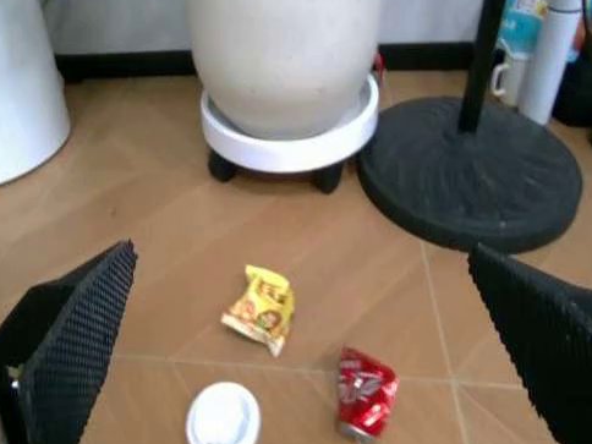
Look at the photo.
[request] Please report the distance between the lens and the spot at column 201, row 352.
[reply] 22.8 inches
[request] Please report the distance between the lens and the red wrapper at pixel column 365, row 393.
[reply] 18.8 inches
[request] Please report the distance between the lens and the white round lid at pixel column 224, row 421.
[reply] 19.5 inches
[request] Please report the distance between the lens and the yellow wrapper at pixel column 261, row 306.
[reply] 24.1 inches
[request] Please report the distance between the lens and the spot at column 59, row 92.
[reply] 38.4 inches
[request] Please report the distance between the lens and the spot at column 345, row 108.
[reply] 30.4 inches
